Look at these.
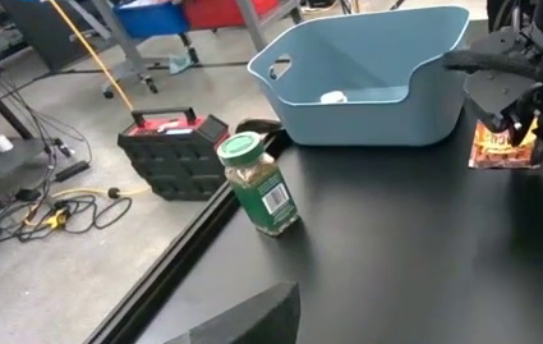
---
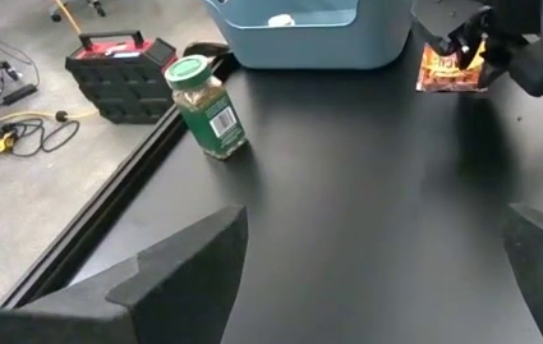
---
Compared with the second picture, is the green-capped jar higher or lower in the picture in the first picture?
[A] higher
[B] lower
B
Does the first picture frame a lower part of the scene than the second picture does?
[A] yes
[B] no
B
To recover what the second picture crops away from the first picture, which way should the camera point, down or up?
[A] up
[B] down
A
